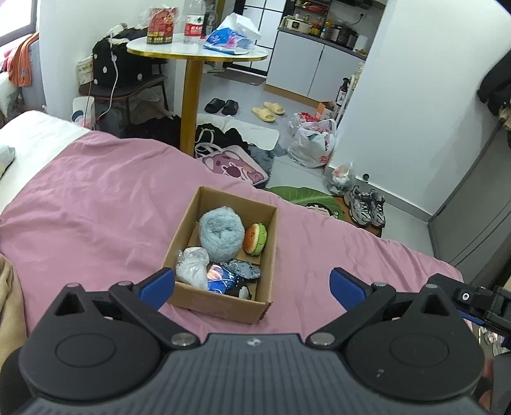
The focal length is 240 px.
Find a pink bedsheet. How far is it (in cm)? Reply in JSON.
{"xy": [95, 207], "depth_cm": 43.1}
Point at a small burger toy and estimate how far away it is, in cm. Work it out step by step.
Location: (254, 239)
Edges: (251, 255), (259, 223)
Size in the image = sqrt((259 - 251)^2 + (255 - 223)^2) = 33 px
Actual size ≈ 6.1 cm
Depth = focal length * actual size / size in the image = 240 * 6.1 / 33 = 44.4 cm
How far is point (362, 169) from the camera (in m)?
1.372
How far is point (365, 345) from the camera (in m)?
0.053
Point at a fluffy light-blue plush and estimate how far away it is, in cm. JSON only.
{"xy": [220, 234], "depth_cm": 39.1}
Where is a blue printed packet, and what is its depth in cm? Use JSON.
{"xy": [218, 277], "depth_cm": 36.7}
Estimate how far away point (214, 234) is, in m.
0.393
